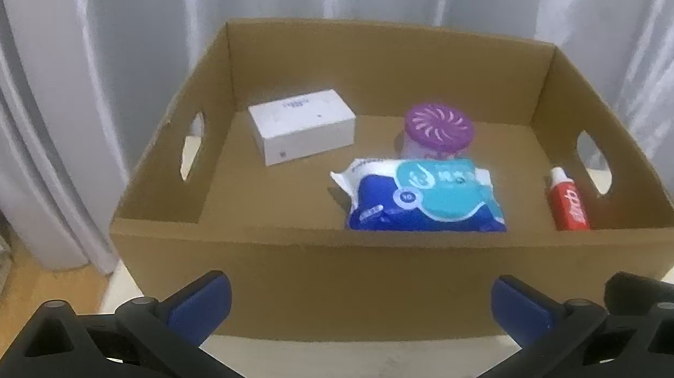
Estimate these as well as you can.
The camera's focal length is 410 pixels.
<question>Scanning the image left to right, which of the purple-lidded jar at column 439, row 129 or the red toothpaste tube at column 568, row 205 would the arm reach last?
[A] the red toothpaste tube
[B] the purple-lidded jar</question>
<answer>A</answer>
<question>After a left-right flip of the picture, where would the purple-lidded jar at column 439, row 129 sit relative to the red toothpaste tube at column 568, row 205: left or right?
[A] right
[B] left</question>
<answer>A</answer>
